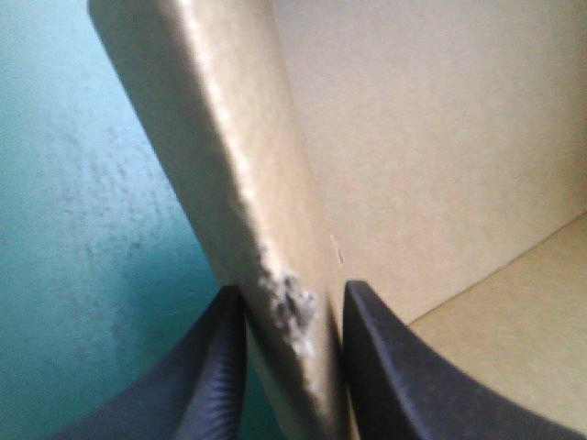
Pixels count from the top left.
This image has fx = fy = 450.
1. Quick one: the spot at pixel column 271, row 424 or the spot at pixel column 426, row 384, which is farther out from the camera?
The spot at pixel column 271, row 424.
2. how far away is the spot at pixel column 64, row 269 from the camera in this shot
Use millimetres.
Roughly 279 millimeters.
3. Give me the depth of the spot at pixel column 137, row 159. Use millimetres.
Roughly 316 millimeters.
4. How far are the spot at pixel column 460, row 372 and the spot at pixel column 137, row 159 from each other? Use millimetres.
Roughly 283 millimeters.
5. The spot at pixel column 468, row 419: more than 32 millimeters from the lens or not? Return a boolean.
True
